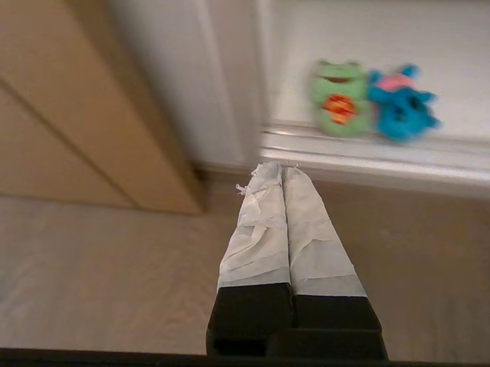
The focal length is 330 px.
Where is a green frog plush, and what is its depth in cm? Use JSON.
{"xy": [341, 103], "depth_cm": 70.3}
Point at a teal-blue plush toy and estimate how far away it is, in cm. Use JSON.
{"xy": [407, 119], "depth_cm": 65.8}
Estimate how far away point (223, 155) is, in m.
0.734
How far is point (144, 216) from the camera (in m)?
0.813
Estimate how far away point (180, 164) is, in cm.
58.6
